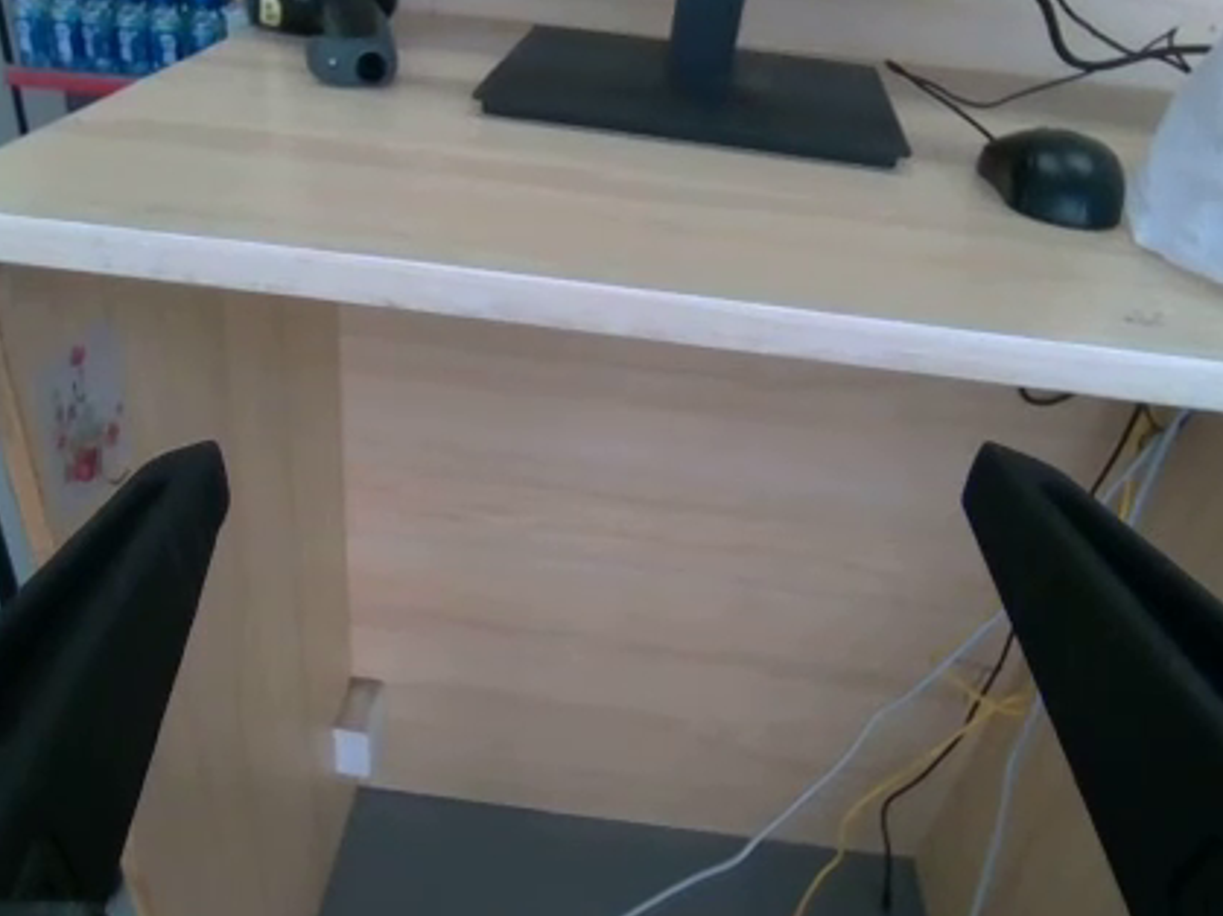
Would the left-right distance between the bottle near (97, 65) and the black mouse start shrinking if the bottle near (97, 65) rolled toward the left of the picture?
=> No.
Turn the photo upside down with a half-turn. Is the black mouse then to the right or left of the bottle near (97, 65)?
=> Left.
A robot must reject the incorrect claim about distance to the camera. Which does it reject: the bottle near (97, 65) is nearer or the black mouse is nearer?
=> The bottle is nearer.
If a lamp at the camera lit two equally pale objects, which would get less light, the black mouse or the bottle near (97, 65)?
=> The bottle.
